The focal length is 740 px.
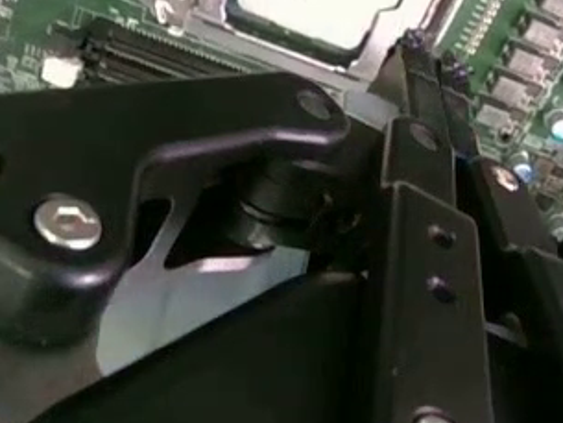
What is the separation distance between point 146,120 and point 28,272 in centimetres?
2.9

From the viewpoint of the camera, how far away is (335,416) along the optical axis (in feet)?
0.23

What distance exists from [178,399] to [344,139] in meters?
0.06

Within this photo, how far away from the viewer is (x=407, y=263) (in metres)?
0.08

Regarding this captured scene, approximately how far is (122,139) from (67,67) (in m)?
0.14

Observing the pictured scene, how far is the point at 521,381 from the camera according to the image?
8.5 cm

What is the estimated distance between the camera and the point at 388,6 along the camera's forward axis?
20.6cm

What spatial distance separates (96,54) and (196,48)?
2.9 centimetres

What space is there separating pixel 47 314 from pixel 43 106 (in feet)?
0.09

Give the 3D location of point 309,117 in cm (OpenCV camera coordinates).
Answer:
(0.4, -1.4, 10.8)

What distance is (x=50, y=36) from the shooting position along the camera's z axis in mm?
211

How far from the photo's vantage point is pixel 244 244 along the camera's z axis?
0.11 meters

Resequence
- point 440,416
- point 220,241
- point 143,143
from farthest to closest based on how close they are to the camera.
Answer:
point 220,241, point 143,143, point 440,416

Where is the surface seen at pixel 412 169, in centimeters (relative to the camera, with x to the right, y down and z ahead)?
(1.9, -0.6, 10.7)

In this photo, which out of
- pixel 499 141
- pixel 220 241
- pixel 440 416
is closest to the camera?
pixel 440 416

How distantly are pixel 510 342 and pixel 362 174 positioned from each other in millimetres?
35

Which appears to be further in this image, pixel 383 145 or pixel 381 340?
pixel 383 145

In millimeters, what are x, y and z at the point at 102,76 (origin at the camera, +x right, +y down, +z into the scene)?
(-55, -42, 233)

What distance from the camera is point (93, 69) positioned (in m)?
0.23

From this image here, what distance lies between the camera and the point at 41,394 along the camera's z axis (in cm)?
7.2

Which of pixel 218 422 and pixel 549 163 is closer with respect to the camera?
pixel 218 422

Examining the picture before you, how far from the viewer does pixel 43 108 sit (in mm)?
86

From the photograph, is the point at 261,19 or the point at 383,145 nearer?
the point at 383,145
